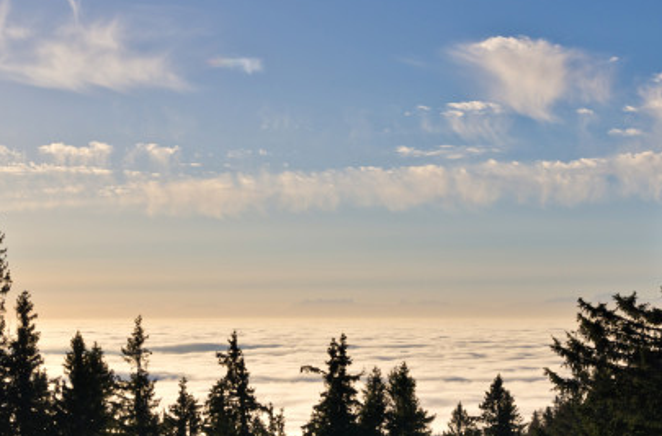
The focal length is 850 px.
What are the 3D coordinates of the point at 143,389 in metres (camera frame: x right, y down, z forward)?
(-13.22, 12.07, 59.45)

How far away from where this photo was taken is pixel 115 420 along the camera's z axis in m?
50.7

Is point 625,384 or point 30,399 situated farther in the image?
point 30,399

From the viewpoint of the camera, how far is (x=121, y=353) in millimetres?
62012

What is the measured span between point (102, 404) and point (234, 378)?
364 inches

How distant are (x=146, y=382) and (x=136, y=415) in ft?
7.61

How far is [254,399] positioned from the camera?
169 ft

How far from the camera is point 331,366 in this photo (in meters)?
48.3

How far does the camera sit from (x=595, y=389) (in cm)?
2848

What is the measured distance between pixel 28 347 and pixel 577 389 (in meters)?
25.9

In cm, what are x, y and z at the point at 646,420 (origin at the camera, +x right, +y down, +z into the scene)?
(991, 638, 2703)

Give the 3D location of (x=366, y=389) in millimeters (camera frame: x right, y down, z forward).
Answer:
(2215, 10652, 52845)

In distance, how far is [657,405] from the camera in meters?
26.8

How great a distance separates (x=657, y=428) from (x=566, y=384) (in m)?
4.23

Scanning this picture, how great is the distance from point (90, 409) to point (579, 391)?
85.5 feet

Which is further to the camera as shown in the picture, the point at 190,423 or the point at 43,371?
the point at 190,423

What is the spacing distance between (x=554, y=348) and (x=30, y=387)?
24.4 metres

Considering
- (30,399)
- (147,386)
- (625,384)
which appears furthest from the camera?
(147,386)

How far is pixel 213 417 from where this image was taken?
51820mm

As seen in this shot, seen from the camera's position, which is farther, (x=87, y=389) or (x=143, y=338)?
(x=143, y=338)

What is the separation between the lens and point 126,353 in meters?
61.8

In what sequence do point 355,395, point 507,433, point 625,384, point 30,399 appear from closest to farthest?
point 625,384 < point 30,399 < point 355,395 < point 507,433

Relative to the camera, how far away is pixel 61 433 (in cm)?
4181
